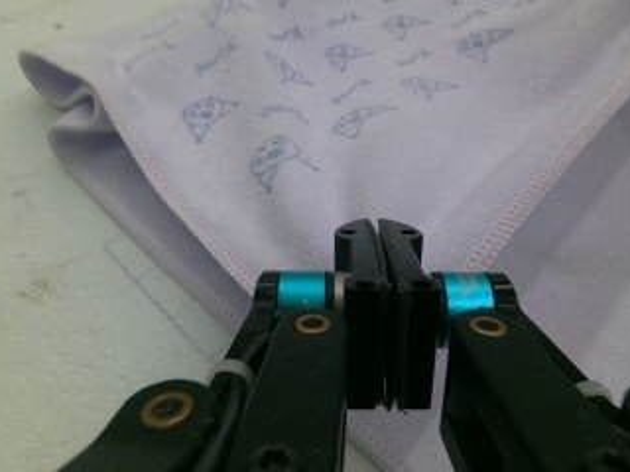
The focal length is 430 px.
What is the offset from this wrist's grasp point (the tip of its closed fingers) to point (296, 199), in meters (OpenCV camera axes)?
(-0.022, -0.023, 0.068)

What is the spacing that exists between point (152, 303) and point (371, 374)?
0.114 meters

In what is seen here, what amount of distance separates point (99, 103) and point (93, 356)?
4.72 inches

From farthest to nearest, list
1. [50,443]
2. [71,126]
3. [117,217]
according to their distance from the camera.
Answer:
[71,126] → [117,217] → [50,443]

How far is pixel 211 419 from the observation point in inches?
2.13

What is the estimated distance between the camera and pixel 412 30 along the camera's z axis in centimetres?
25.9

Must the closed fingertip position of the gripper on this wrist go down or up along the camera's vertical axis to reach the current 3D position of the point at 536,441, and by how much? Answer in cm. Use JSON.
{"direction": "down", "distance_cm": 1.6}

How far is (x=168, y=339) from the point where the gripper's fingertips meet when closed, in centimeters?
8.9

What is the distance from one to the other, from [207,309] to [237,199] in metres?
0.049

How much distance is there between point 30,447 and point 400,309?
13.3 cm

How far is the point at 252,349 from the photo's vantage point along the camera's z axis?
0.073m

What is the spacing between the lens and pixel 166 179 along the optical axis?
0.611ft

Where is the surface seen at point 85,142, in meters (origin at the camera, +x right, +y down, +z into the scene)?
(-0.115, -0.047, 0.219)

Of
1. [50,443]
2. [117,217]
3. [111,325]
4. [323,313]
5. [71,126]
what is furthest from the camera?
[71,126]

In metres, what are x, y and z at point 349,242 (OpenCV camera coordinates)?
(0.008, 0.002, 0.101)

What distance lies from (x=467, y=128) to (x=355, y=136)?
5.6 centimetres

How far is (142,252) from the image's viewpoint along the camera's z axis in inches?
7.17

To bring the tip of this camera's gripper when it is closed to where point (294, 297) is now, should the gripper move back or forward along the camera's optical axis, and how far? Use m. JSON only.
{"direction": "back", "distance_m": 0.027}

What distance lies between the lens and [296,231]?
17.4cm

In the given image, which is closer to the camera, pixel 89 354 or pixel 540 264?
pixel 89 354

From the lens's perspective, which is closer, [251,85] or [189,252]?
[189,252]

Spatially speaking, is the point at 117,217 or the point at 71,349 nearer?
the point at 71,349

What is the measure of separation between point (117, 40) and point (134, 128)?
0.075 metres

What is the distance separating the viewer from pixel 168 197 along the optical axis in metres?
0.179

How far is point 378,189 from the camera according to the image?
0.618 feet

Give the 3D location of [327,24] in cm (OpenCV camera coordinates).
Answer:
(0.8, -13.0, 26.2)

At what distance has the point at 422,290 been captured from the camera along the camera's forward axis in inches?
3.07
